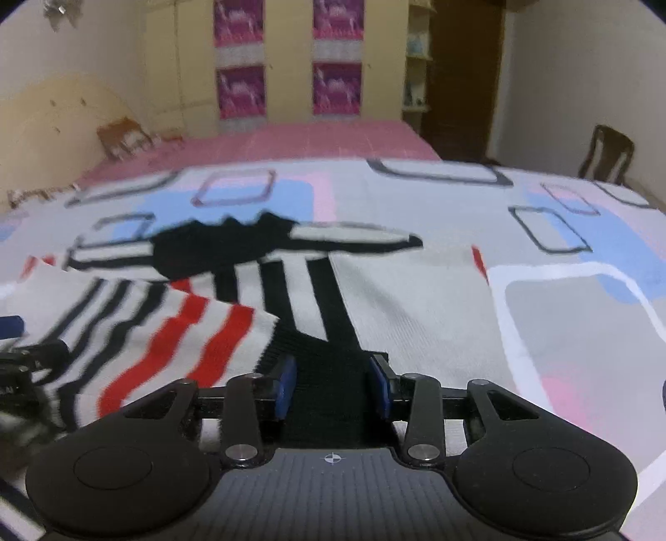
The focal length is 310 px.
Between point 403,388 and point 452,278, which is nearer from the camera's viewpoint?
point 403,388

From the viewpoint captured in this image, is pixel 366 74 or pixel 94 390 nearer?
pixel 94 390

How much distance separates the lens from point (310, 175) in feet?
1.456

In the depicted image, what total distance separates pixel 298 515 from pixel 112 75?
235.6 centimetres

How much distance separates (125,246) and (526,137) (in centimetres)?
318.1

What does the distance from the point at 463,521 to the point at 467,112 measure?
338.5cm

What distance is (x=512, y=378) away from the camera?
181 millimetres

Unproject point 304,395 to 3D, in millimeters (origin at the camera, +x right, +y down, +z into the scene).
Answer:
(-15, 54, 149)

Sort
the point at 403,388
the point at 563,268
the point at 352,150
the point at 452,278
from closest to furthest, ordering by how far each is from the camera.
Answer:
the point at 403,388
the point at 452,278
the point at 563,268
the point at 352,150

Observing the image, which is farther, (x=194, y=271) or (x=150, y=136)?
(x=150, y=136)

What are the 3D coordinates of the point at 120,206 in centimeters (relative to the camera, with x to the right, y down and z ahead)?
(-32.7, -12.5, 38.3)

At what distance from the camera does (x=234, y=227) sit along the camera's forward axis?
1.025 feet

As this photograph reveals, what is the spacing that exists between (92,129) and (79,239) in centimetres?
162.1

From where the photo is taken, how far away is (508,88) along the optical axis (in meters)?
2.342

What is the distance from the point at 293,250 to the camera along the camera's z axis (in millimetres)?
281

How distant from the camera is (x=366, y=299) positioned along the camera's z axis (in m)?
0.231

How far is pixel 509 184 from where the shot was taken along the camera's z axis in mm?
465

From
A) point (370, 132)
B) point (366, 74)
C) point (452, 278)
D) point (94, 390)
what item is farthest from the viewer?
point (366, 74)

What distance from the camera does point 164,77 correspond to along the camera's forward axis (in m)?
1.767

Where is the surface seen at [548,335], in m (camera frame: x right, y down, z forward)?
(0.178, 0.039, 0.213)

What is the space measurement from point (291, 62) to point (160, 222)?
2.249 metres

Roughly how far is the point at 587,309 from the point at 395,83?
2.479 meters

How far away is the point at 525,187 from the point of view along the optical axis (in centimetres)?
46.5
